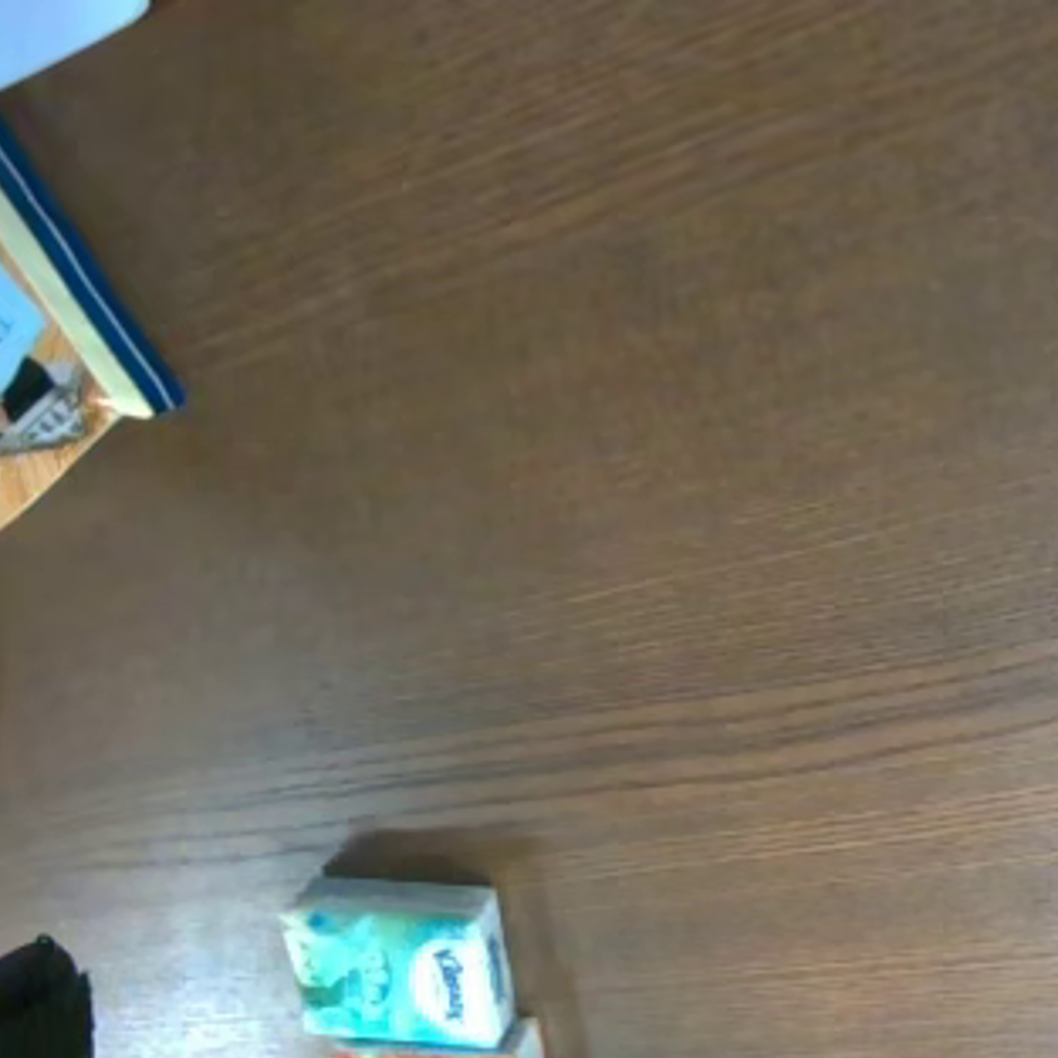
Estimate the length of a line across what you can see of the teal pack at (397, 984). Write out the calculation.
Real span ≈ 5.5 cm
Opposite edges: (394, 1039), (404, 884)
Apparent span = √((404 - 394)² + (1039 - 884)²) = 155 px
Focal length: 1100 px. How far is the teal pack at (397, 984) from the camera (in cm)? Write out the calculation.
Depth = focal length · real span / apparent span = 1100 · 5.5 / 155 = 39.0 cm
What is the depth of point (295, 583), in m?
0.37
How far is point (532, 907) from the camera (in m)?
0.38
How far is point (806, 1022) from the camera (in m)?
0.37
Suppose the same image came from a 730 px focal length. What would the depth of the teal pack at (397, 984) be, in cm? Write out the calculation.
Depth = focal length · real span / apparent span = 730 · 5.5 / 155 = 25.9 cm
